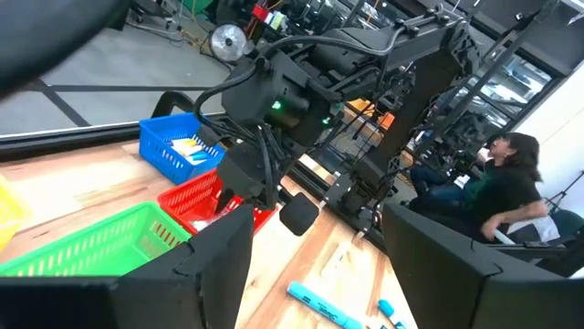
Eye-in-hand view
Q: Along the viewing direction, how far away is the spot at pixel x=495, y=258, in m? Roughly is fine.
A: Its depth is about 0.07 m.
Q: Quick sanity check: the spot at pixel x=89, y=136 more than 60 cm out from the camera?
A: no
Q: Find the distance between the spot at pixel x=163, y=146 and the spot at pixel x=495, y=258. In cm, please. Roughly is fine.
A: About 44 cm, straight-line.
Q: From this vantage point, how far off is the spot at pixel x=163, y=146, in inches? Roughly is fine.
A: That's 17 in.
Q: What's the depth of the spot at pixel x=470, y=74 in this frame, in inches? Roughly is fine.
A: Close to 17 in.
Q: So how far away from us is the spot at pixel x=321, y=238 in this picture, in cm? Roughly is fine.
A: About 57 cm from the camera.
